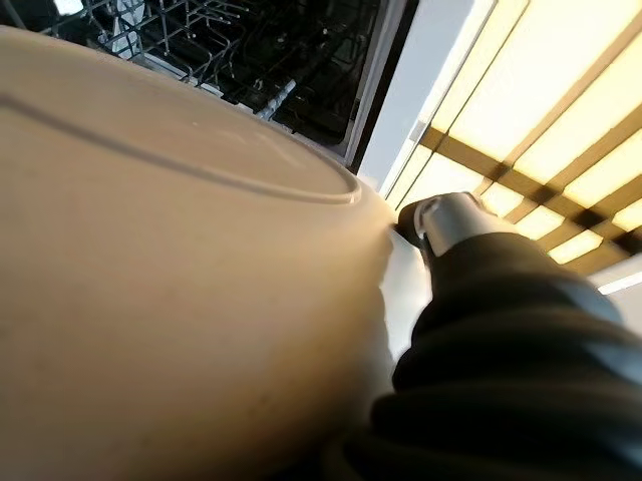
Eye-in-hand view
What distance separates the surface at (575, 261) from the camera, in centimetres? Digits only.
96.8
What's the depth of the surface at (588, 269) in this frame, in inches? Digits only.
37.9
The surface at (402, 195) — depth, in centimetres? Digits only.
112.2
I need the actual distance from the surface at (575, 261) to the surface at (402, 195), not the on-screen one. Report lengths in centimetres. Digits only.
57.4
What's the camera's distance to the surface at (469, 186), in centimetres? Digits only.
96.9
